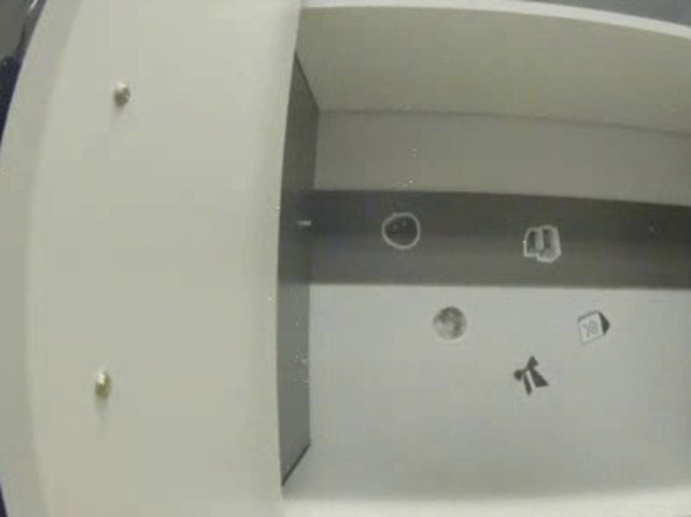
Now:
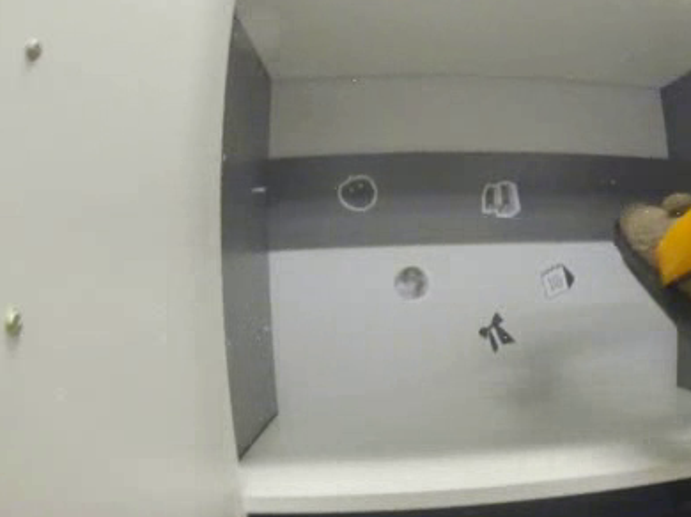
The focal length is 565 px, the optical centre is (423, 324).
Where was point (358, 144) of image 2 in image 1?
[405, 181]
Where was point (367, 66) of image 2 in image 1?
[417, 103]
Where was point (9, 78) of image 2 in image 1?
[89, 118]
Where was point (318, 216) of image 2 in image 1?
[360, 252]
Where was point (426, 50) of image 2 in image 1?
[477, 90]
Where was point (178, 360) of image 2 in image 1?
[232, 400]
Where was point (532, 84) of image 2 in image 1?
[578, 127]
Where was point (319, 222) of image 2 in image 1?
[362, 258]
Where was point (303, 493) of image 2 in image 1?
out of view
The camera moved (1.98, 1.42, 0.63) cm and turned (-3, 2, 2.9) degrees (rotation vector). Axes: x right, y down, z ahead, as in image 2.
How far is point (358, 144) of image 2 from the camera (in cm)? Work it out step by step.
Match in image 1: (405, 181)
Lens distortion: too large to triangulate
Estimated depth: about 58.3 cm
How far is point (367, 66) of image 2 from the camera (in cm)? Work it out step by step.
Match in image 1: (417, 103)
Lens distortion: too large to triangulate
Estimated depth: about 55.2 cm
